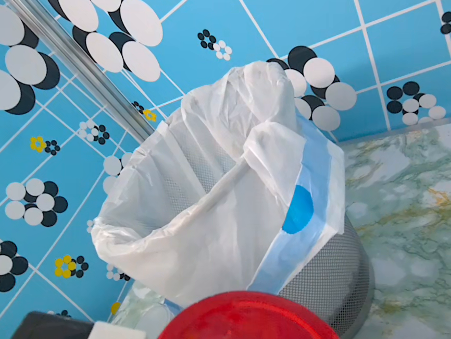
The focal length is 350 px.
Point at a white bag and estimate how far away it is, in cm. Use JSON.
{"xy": [226, 201], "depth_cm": 26.0}
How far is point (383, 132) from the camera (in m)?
0.606
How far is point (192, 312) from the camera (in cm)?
10.7
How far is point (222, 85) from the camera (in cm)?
41.1
